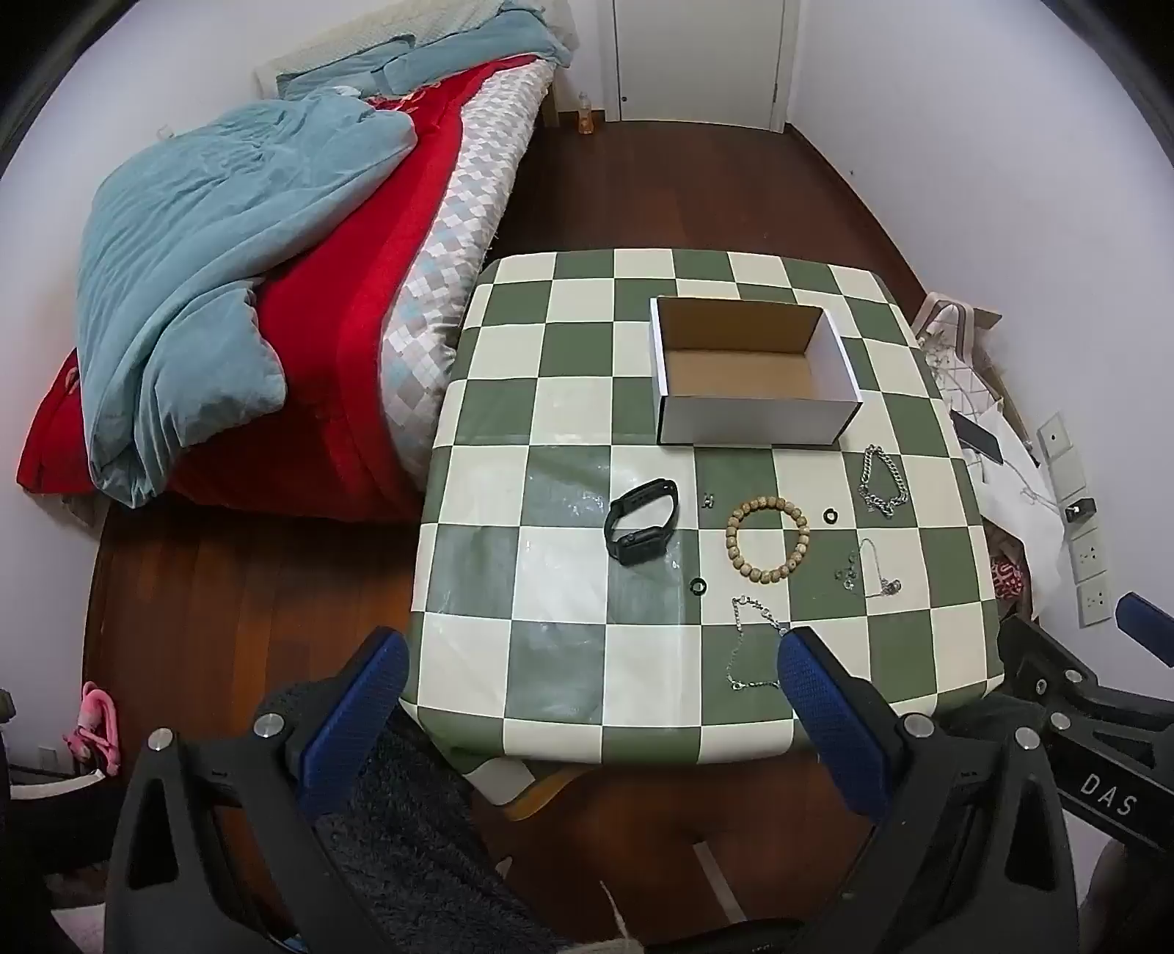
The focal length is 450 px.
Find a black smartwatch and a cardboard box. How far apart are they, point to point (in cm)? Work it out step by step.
Black smartwatch: pixel (633, 548), depth ≈ 32.8 cm
Cardboard box: pixel (739, 372), depth ≈ 41.5 cm
Difference across the image ≈ 19.8 cm
Depth difference = 41.5 − 32.8 = 8.7 cm
Total distance = √(difference across the image² + depth difference²) = √(19.8² + 8.7²) = 21.6 cm
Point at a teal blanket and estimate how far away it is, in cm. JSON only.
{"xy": [263, 207], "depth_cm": 43.3}
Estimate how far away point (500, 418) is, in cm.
41.1
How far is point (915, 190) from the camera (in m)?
0.84
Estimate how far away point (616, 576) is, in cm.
34.4
